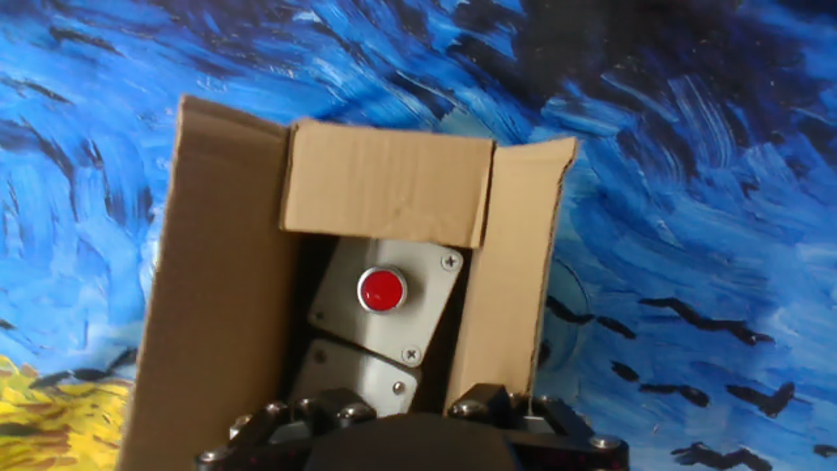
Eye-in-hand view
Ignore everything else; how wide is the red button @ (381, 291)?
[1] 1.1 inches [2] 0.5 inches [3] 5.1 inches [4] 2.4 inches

1

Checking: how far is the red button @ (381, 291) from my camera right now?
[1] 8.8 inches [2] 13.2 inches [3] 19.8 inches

2

